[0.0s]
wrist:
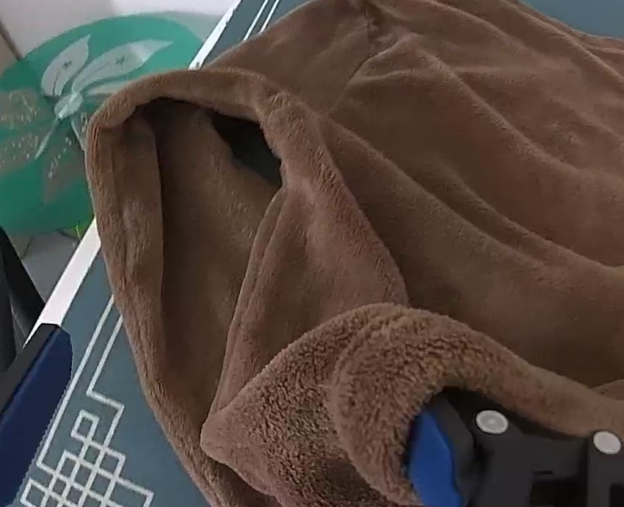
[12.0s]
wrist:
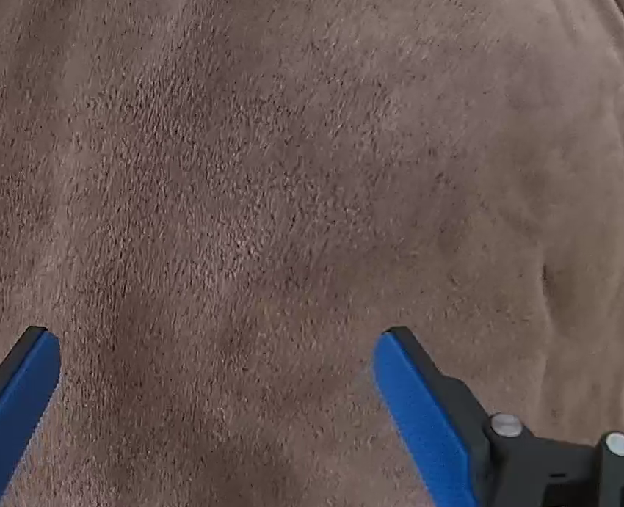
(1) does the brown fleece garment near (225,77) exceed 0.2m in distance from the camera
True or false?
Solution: False
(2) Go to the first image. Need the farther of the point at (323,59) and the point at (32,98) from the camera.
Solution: The point at (32,98)
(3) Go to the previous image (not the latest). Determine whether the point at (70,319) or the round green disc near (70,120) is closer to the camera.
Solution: The point at (70,319)
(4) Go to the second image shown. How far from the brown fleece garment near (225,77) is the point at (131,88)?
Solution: Roughly 0.033m
